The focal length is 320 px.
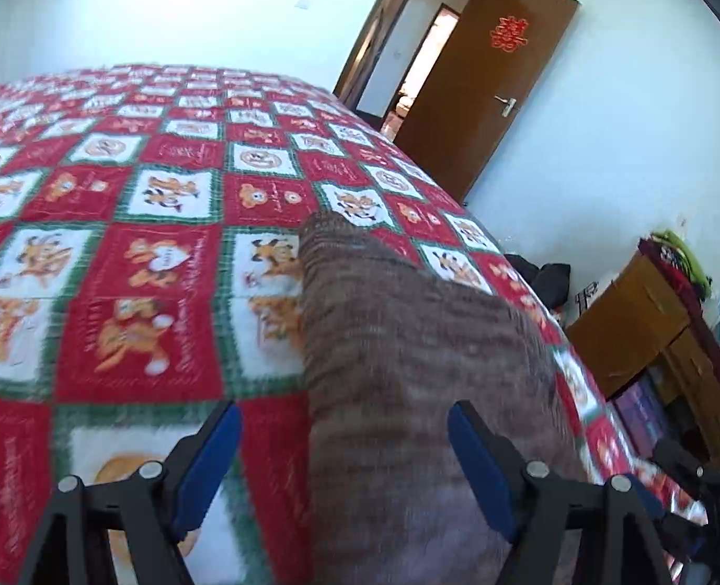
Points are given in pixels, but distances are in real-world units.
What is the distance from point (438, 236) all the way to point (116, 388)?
350 millimetres

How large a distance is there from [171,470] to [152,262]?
16.7 centimetres

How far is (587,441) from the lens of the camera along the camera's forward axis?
0.722ft

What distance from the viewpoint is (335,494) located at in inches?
4.14

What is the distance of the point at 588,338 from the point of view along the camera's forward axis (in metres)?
0.983

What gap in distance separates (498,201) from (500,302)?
197.5cm

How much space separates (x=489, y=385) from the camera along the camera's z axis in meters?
0.175

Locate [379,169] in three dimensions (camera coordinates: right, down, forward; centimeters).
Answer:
(3.2, -18.9, 46.5)

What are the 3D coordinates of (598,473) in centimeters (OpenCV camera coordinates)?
(22.2, 15.6, 19.6)

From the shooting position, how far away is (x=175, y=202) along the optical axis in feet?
0.770

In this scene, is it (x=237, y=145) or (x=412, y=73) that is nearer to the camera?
(x=237, y=145)

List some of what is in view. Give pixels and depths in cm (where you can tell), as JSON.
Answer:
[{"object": "red bear-print quilt", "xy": [107, 298], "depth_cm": 14.7}, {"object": "dresser", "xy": [641, 324]}, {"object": "wooden door", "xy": [489, 83], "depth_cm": 174.4}]

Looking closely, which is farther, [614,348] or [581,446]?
[614,348]

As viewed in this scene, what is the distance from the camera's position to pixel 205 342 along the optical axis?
15.9cm

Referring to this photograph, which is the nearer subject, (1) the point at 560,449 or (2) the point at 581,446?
(1) the point at 560,449

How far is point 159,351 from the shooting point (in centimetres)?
14.2

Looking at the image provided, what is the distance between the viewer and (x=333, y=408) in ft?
0.417

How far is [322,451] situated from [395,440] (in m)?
0.030
